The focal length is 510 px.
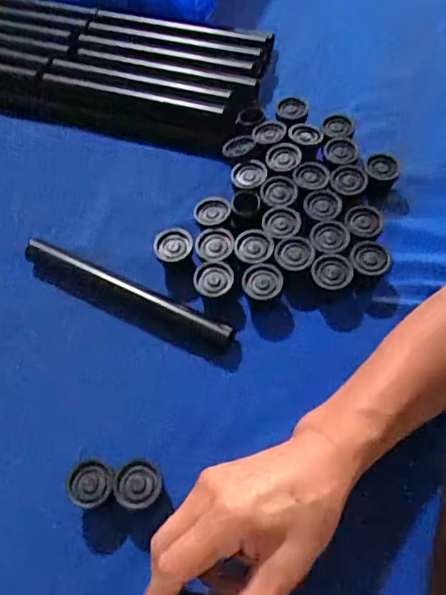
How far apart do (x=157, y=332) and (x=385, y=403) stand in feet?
0.682

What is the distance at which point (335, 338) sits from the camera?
0.453 meters

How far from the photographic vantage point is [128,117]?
1.911 feet

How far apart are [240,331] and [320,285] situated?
0.082m

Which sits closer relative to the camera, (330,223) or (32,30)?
(330,223)

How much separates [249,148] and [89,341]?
0.813ft

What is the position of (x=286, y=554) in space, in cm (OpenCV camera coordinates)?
(3.6, 14.7, 29.2)

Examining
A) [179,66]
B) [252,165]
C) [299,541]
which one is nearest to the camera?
[299,541]

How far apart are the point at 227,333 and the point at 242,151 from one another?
0.193m

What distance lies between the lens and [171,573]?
285 millimetres

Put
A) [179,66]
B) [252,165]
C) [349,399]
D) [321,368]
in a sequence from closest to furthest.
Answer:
[349,399], [321,368], [252,165], [179,66]

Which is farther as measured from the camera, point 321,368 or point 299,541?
point 321,368

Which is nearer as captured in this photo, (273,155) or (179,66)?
(273,155)

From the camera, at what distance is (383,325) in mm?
456

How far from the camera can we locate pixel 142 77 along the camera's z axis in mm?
563

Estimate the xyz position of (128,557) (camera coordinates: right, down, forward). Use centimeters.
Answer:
(-7.0, 19.3, 37.9)

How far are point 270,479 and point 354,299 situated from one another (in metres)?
0.208

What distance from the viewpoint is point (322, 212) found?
47.7 centimetres

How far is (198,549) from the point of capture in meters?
0.284

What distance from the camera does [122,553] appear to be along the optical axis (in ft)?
1.250

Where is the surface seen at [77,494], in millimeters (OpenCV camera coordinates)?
(-106, 144, 371)

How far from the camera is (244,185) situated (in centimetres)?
49.8

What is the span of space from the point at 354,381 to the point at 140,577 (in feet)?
0.698
